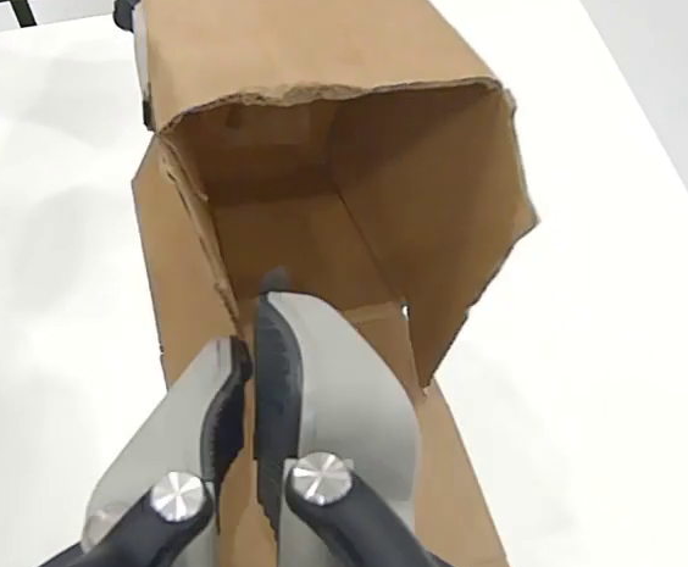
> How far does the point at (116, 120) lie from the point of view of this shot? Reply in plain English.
Roughly 19 inches.
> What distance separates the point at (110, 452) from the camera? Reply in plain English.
That's 13 inches.
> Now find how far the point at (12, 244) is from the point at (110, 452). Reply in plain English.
The distance is about 8 inches.
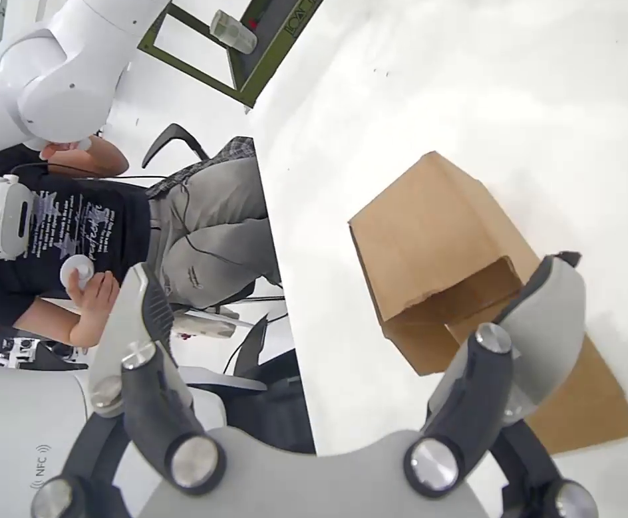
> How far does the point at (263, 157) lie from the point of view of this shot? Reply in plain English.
Roughly 21 inches.
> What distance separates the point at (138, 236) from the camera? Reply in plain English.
That's 30 inches.
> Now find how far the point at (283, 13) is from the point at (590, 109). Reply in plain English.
The distance is about 38 inches.
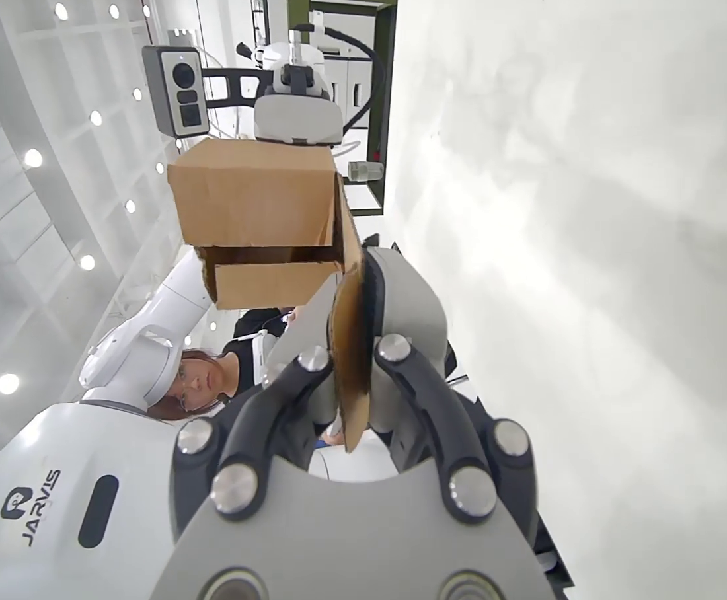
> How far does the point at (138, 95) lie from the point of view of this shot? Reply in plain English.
Roughly 192 inches.
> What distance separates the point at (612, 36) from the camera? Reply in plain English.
That's 6 inches.
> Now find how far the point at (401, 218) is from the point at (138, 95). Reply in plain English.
The distance is about 263 inches.
